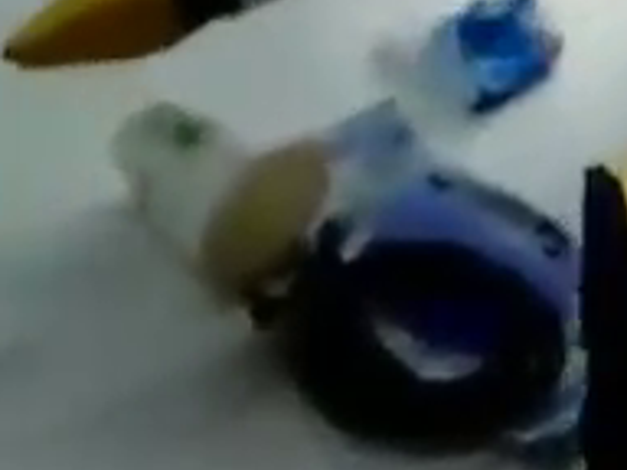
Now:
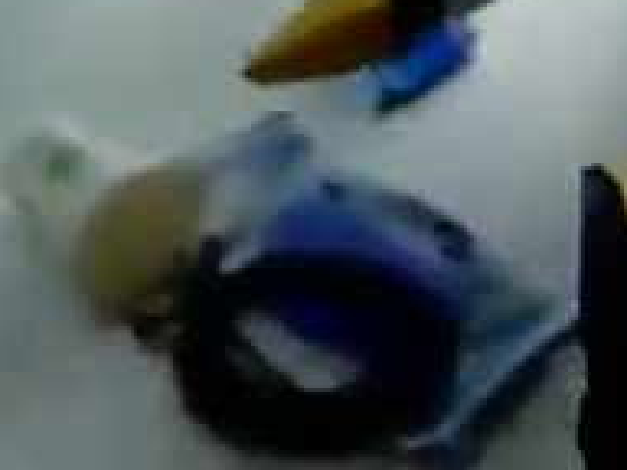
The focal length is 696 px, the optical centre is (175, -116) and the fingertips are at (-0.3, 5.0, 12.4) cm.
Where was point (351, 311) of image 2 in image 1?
[464, 304]
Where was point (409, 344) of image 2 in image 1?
[520, 338]
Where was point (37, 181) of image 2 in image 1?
[160, 156]
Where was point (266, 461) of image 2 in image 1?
[381, 451]
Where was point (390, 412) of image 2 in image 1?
[503, 406]
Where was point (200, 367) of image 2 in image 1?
[318, 353]
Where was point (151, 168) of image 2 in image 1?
[278, 149]
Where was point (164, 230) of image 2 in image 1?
[290, 212]
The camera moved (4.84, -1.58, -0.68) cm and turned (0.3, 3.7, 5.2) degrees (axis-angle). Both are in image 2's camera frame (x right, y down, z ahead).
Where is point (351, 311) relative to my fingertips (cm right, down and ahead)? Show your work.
Match in image 1: (464, 304)
Lens distortion: too large to triangulate
Estimated depth ≈ 25.7 cm
Right of the camera ≈ 7.7 cm
Down from the camera ≈ 18.9 cm
From the fingertips = (right, down, depth) − fingertips = (7.7, 18.9, 25.7) − (-0.3, 5.0, 12.4) = (8.0, 13.9, 13.3) cm
Between the fingers? no
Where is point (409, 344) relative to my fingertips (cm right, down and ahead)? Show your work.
Match in image 1: (520, 338)
Lens distortion: too large to triangulate
Estimated depth ≈ 23.1 cm
Right of the camera ≈ 9.8 cm
Down from the camera ≈ 19.2 cm
From the fingertips = (right, down, depth) − fingertips = (9.8, 19.2, 23.1) − (-0.3, 5.0, 12.4) = (10.1, 14.2, 10.7) cm
Between the fingers? no
